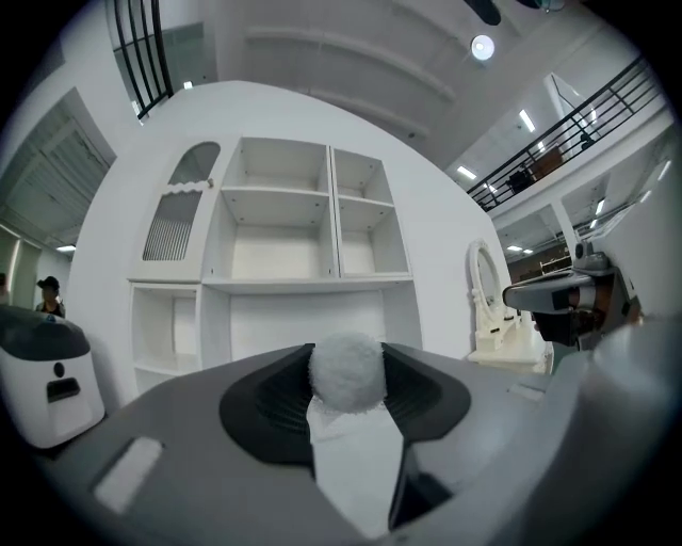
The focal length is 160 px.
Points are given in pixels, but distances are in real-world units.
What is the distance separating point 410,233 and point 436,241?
0.771 ft

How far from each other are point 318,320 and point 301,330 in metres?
0.081

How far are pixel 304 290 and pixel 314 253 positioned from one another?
0.213 metres

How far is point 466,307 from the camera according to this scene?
963 millimetres

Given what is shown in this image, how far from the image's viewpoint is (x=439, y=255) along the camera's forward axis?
3.236 feet

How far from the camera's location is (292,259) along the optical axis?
681mm

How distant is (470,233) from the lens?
4.065ft

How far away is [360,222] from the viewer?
734 mm

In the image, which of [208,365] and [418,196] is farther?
[418,196]

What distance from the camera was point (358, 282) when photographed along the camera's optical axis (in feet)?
1.614

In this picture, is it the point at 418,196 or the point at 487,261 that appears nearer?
the point at 418,196

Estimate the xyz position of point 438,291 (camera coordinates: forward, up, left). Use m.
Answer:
(0.901, -0.132, -0.585)

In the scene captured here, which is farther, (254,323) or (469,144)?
(469,144)

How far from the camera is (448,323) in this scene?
868 millimetres

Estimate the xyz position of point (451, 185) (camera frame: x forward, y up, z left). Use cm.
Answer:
(137.8, 88.9, -112.4)

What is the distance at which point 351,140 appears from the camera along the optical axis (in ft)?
3.382

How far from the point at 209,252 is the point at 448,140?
19.128ft
